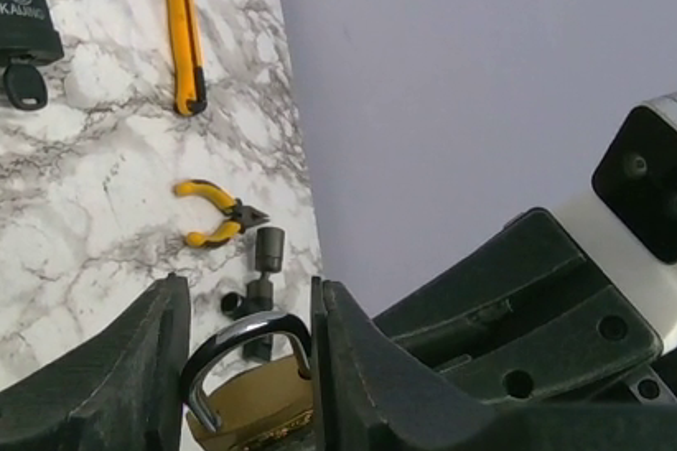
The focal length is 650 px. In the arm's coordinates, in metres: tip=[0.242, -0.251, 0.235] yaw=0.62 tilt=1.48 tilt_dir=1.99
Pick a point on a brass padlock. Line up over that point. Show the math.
Brass padlock: pixel (264, 404)
Where the gripper would land: left of the image
Error right in the image ~ 0.017 m
Error up in the image ~ -0.021 m
Image right, in the arm's axes = (cos(yaw), sin(yaw)) = (cos(0.62), sin(0.62)) = (0.814, 0.581)
Image up, in the arm's axes = (-sin(yaw), cos(yaw)) = (-0.581, 0.814)
Move = error right * image right + error up * image up = 0.017 * (0.814, 0.581) + (-0.021) * (-0.581, 0.814) = (0.026, -0.007) m
Goal = tip + move = (0.242, -0.251) + (0.026, -0.007) = (0.268, -0.258) m
Distance to move = sqrt(0.026**2 + (-0.007)**2) = 0.027 m
Lined up before the move (within 0.02 m)? 0.027 >= 0.02, so no
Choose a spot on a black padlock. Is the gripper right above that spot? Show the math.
Black padlock: pixel (4, 12)
Where the gripper would land: left of the image
Error right in the image ~ 0.052 m
Error up in the image ~ 0.215 m
Image right, in the arm's axes = (cos(yaw), sin(yaw)) = (cos(0.62), sin(0.62)) = (0.814, 0.581)
Image up, in the arm's axes = (-sin(yaw), cos(yaw)) = (-0.581, 0.814)
Move = error right * image right + error up * image up = 0.052 * (0.814, 0.581) + 0.215 * (-0.581, 0.814) = (-0.083, 0.205) m
Goal = tip + move = (0.242, -0.251) + (-0.083, 0.205) = (0.159, -0.046) m
Distance to move = sqrt((-0.083)**2 + 0.205**2) = 0.221 m
Lined up (within 0.02 m)? 0.221 >= 0.02, so no
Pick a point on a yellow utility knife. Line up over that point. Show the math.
Yellow utility knife: pixel (191, 91)
Where the gripper would land: left of the image
Error right in the image ~ 0.245 m
Error up in the image ~ 0.297 m
Image right, in the arm's axes = (cos(yaw), sin(yaw)) = (cos(0.62), sin(0.62)) = (0.814, 0.581)
Image up, in the arm's axes = (-sin(yaw), cos(yaw)) = (-0.581, 0.814)
Move = error right * image right + error up * image up = 0.245 * (0.814, 0.581) + 0.297 * (-0.581, 0.814) = (0.027, 0.384) m
Goal = tip + move = (0.242, -0.251) + (0.027, 0.384) = (0.269, 0.133) m
Distance to move = sqrt(0.027**2 + 0.384**2) = 0.385 m
Lined up before the move (within 0.02 m)? 0.385 >= 0.02, so no
